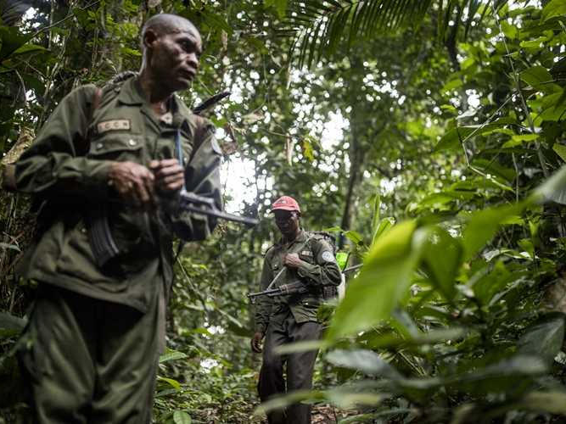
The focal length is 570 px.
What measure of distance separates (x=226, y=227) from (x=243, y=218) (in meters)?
2.23

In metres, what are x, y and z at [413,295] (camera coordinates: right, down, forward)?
(0.63, 0.40, 2.74)

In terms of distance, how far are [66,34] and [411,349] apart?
2776 millimetres

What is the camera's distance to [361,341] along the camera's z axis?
2.93 metres

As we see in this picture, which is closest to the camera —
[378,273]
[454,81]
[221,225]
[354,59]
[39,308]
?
[378,273]

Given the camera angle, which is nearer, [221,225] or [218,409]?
[221,225]

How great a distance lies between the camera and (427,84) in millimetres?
9871

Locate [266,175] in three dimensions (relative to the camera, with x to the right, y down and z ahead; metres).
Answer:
(-0.24, -0.54, 8.51)

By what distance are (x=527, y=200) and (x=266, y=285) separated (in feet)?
14.3

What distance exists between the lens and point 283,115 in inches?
340

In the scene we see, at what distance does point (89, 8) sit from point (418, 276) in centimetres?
296

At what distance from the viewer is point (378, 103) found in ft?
32.4

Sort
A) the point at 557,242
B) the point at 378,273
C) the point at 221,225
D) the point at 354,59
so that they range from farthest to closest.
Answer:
the point at 354,59
the point at 221,225
the point at 557,242
the point at 378,273

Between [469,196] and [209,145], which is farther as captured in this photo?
[469,196]

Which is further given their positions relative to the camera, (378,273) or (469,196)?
(469,196)

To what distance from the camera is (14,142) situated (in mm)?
3490

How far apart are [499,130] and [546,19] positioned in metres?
0.58

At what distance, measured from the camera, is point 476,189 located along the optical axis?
326 centimetres

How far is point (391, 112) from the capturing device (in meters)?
10.3

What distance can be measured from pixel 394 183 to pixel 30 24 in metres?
8.39

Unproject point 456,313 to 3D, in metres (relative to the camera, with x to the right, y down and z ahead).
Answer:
(0.60, 0.35, 1.98)

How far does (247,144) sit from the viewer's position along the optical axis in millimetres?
8317

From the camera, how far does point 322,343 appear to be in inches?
47.2
